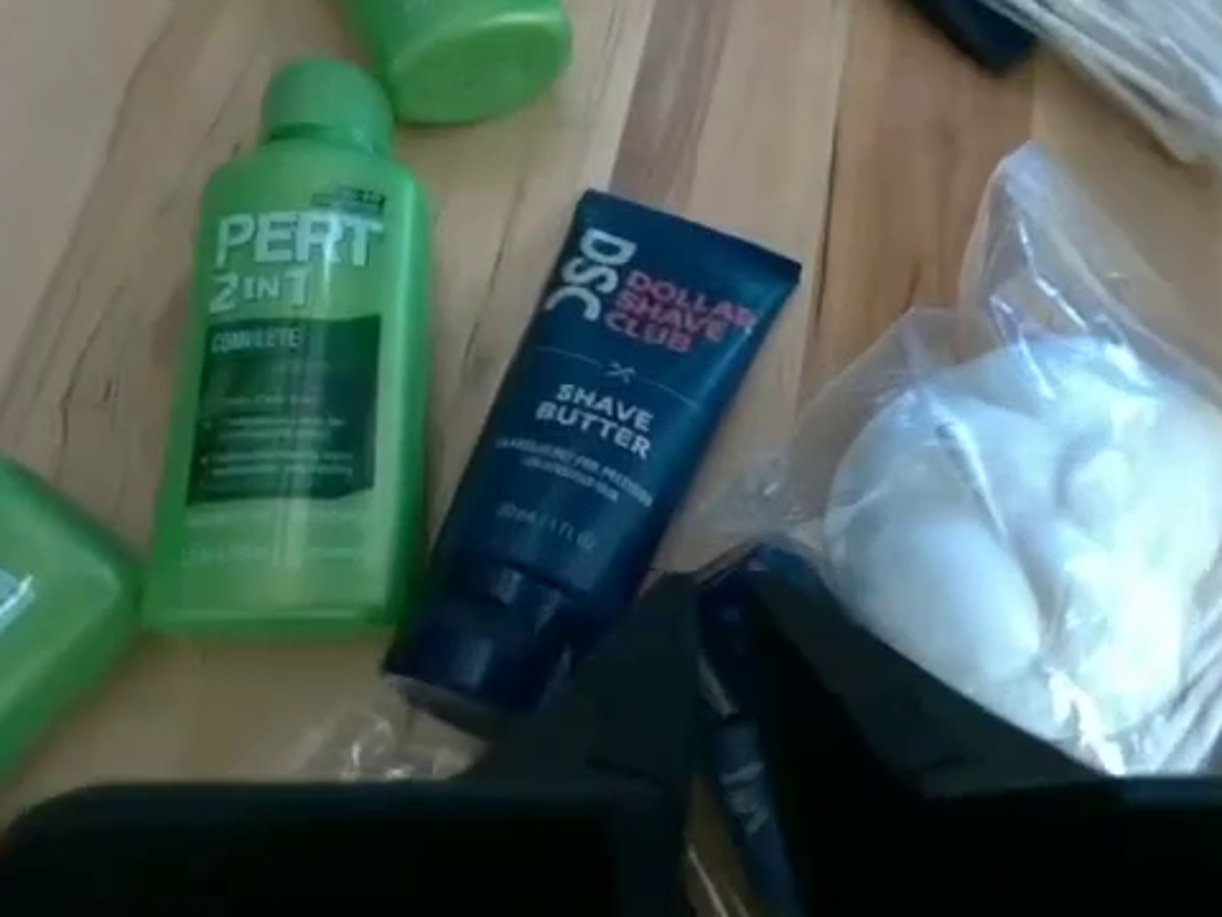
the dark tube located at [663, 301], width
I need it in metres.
0.031 m.
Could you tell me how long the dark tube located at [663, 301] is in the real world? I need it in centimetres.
8.8 cm.
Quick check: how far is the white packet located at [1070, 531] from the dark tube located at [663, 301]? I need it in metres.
0.071 m.
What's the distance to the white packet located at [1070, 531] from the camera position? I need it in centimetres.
11.9 cm.
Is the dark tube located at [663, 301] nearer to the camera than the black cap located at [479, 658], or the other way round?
The black cap.
